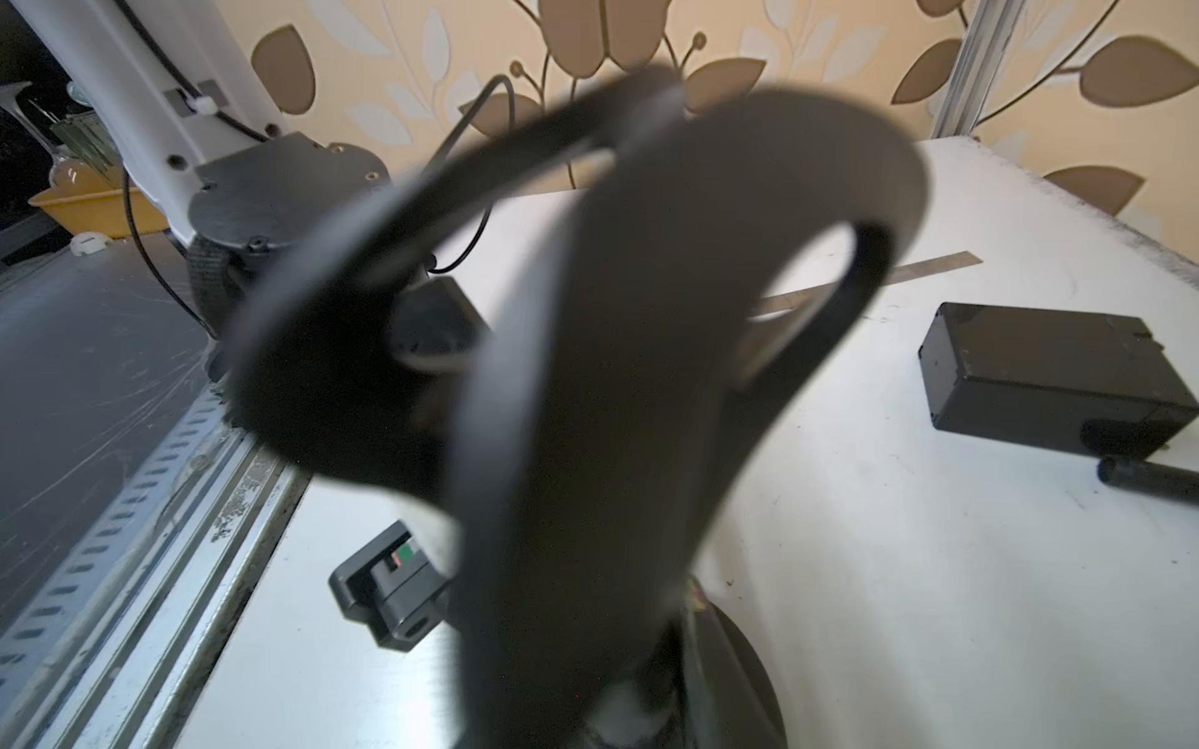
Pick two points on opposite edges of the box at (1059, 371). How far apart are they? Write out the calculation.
True span ≈ 7.9 cm
Edges: (1054, 450), (1063, 310)
Span in the image = √((1063 - 1054)² + (450 - 310)²) = 140 px
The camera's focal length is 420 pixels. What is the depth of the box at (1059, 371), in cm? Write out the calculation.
Distance = focal length · true span / span in the image = 420 · 7.9 / 140 = 23.7 cm
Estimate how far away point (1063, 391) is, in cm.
22.4
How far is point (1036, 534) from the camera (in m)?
0.22
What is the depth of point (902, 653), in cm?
19.0
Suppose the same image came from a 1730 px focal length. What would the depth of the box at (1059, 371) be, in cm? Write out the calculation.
Distance = focal length · true span / span in the image = 1730 · 7.9 / 140 = 97.6 cm
